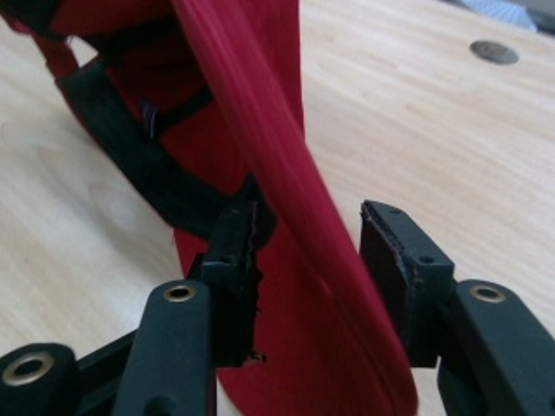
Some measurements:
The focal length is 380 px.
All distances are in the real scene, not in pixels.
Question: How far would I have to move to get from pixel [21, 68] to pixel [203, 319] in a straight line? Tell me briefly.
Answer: It comes to 359 millimetres.

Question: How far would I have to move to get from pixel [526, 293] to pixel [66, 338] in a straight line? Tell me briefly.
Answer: It comes to 242 millimetres.

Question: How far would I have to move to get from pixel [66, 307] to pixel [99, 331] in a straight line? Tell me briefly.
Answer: It comes to 23 millimetres.

